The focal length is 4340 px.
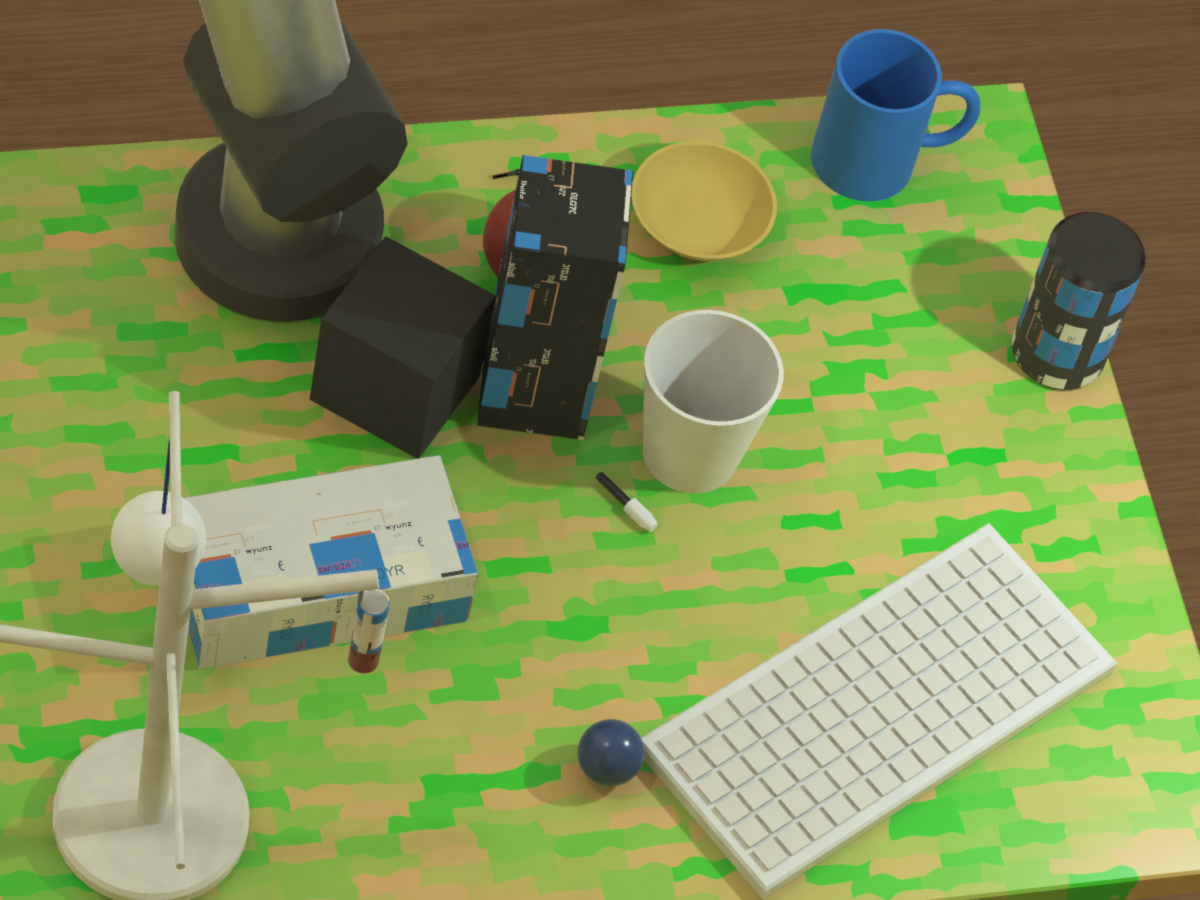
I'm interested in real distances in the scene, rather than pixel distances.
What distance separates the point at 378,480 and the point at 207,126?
1397 mm

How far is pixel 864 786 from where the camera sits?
107.96 inches

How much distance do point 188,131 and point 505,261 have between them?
1366 millimetres

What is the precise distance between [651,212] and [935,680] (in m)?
0.408

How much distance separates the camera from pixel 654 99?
4.203 metres

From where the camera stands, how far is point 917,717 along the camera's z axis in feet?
9.119

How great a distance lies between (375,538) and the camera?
274.6 centimetres

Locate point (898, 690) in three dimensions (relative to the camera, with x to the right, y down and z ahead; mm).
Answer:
(192, 154, 2786)

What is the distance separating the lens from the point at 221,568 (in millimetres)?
2718

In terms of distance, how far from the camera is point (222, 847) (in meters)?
2.658

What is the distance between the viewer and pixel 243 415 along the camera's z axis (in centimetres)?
285.5

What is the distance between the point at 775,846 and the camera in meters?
2.709

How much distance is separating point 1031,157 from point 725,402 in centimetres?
34.0

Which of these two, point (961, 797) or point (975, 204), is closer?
point (961, 797)

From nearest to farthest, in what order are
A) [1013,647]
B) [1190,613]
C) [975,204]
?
[1013,647] < [975,204] < [1190,613]

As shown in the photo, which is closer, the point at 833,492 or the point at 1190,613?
the point at 833,492

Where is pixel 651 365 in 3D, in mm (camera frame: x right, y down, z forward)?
(34, -55, 2825)
